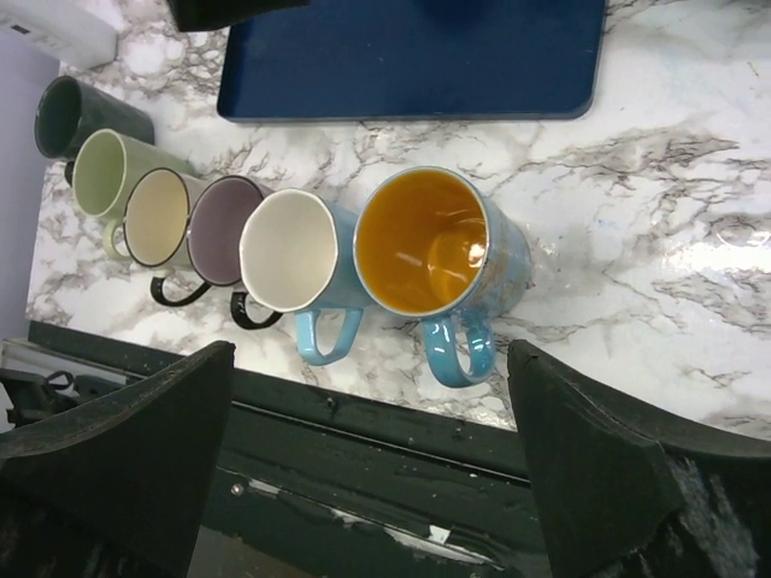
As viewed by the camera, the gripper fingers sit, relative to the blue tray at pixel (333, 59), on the right.
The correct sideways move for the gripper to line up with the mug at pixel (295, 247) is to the left.
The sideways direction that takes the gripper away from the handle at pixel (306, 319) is right.
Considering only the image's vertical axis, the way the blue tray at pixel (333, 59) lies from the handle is up.
